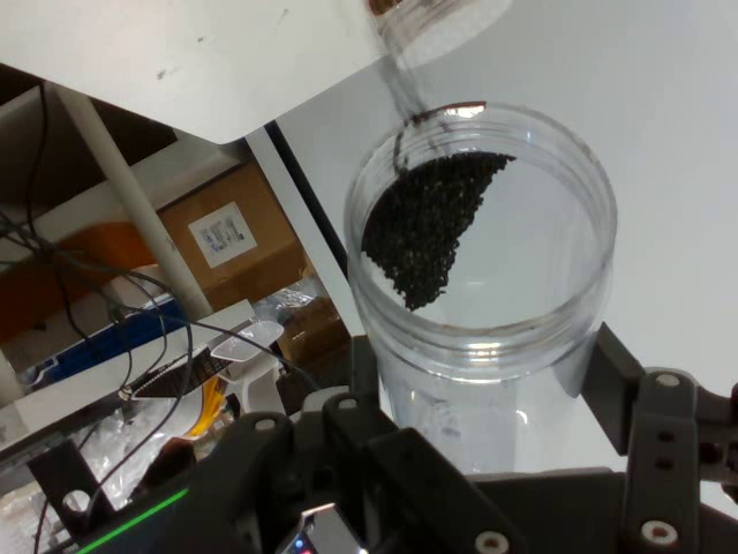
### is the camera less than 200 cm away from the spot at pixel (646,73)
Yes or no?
Yes.

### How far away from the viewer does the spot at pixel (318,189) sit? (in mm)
About 1109 mm.

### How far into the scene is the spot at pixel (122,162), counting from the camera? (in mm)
About 1134 mm.

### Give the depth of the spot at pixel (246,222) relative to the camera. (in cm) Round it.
About 134 cm.

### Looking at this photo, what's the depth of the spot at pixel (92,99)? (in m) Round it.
About 1.27 m.

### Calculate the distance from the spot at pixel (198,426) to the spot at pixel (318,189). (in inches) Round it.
About 56 in.

